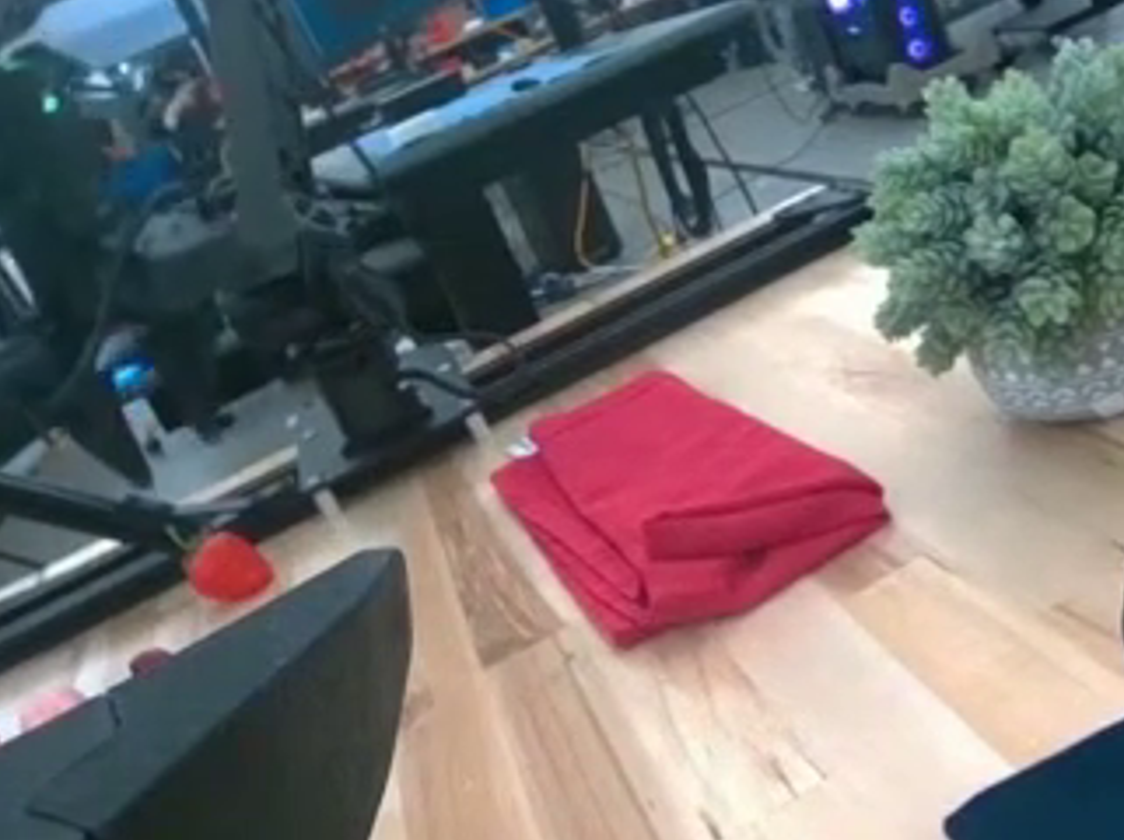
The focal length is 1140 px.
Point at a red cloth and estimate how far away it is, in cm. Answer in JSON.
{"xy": [677, 467], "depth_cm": 56.4}
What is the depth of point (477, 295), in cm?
118.9
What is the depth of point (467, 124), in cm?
117.1
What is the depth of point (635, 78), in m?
1.214
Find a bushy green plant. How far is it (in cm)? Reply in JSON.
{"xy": [1052, 222], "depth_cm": 40.1}
